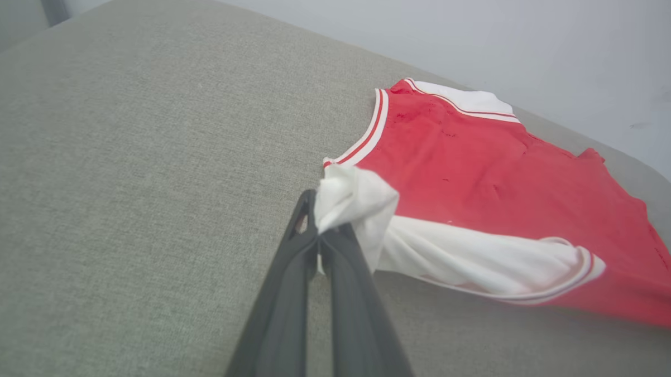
the spot at (445, 88) depth:
37.3 cm
the spot at (544, 33) distance from the spot at (36, 213):
81.0 cm
depth at the spot at (36, 213):
15.6 cm
camera depth of the spot at (312, 149):
24.5 cm
